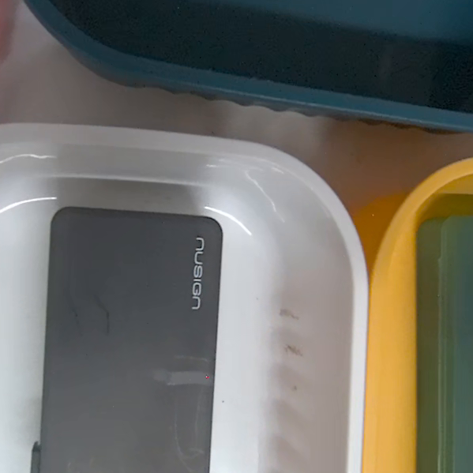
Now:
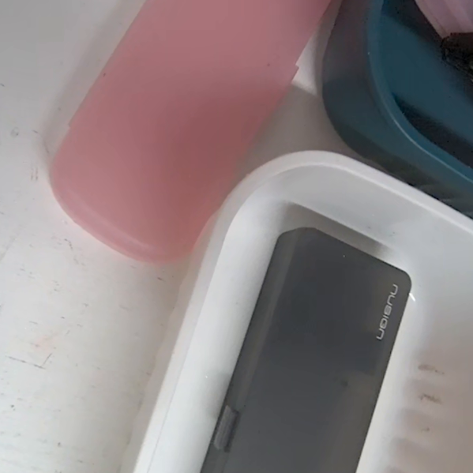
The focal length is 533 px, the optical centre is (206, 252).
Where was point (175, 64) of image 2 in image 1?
out of view
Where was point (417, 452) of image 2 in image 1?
[292, 415]
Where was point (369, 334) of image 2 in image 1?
[183, 306]
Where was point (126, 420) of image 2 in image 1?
out of view
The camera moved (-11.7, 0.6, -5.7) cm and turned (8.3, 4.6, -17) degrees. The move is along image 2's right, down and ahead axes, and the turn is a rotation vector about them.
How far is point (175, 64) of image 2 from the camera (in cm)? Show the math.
Match in image 1: out of view, so can't triangulate
Estimated depth: about 24.9 cm
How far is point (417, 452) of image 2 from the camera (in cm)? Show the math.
Match in image 1: (292, 415)
Lens distortion: small, but non-square pixels can throw off triangulation
Estimated depth: about 27.8 cm
